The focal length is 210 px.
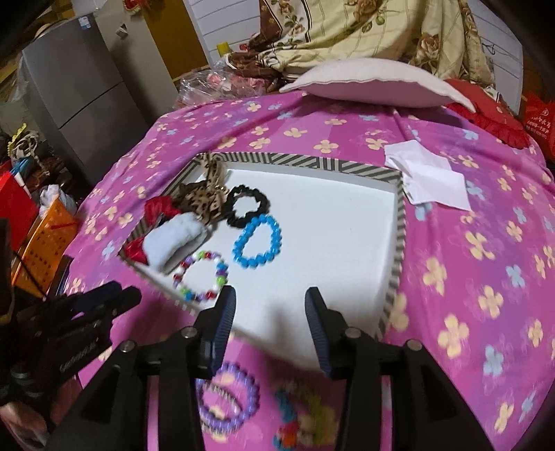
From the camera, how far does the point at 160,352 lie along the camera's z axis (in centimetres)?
6.5

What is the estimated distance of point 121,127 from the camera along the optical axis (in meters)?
1.017

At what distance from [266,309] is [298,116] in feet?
1.386

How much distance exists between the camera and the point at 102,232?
0.355 m

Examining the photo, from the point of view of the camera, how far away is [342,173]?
25.9cm

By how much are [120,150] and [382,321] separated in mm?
1562

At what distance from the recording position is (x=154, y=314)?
0.226 metres

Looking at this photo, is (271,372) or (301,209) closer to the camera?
(271,372)

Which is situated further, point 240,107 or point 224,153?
point 240,107

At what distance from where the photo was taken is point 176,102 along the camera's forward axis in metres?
0.847

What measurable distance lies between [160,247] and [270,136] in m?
0.303

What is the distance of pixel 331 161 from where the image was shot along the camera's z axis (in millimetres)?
253

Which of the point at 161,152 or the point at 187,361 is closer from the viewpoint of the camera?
the point at 187,361

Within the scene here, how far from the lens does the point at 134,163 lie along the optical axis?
21.59 inches

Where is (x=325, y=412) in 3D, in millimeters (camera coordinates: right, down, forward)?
(49, 148, 129)

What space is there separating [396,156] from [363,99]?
215mm

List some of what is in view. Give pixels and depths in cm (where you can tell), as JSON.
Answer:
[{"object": "blue bead bracelet", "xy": [258, 240]}, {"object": "black scrunchie", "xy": [248, 206], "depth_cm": 28.8}, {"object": "grey fridge", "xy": [80, 90]}, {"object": "multicolour bead bracelet", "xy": [203, 277]}, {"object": "purple bracelet", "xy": [227, 398]}, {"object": "mixed bead bracelet", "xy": [305, 416]}]

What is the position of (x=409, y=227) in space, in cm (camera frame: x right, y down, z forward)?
(16.6, -1.2, 20.8)
